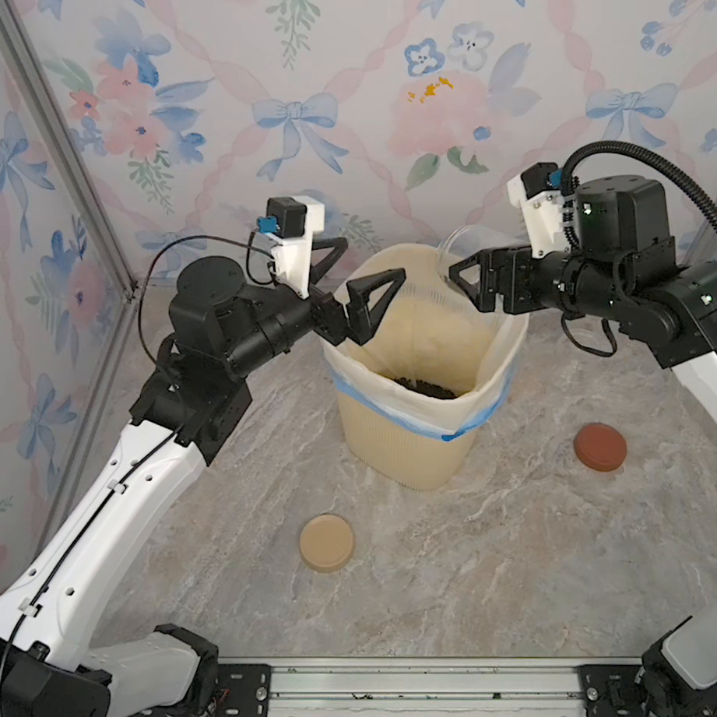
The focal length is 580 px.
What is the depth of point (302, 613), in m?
0.825
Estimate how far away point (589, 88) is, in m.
0.946
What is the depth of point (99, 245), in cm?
114.8
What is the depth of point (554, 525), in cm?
90.6
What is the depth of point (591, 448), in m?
0.980
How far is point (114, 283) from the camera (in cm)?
122.8
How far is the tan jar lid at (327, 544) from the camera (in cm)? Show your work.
Edges: (327, 514), (327, 574)
True size ≈ 8.5 cm
Apparent size = 574 - 514 = 60 px
Depth = focal length × true size / apparent size = 580 × 8.5 / 60 = 82.2 cm
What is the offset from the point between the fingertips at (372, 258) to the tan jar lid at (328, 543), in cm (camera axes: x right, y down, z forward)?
-6.6, 39.4, 23.7
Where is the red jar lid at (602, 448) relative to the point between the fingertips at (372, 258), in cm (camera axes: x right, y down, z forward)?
38.8, 26.9, 34.1
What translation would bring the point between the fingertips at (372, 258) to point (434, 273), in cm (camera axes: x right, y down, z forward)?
7.6, 0.9, 6.8
